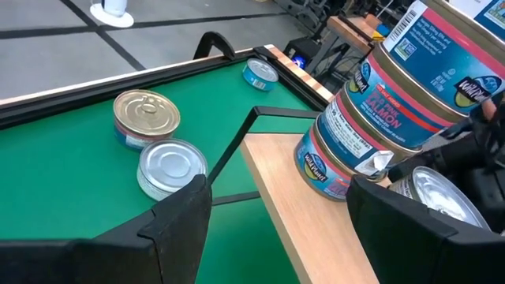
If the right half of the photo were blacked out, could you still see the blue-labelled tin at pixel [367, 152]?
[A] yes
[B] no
B
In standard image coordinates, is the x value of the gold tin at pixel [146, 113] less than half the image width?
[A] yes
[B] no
A
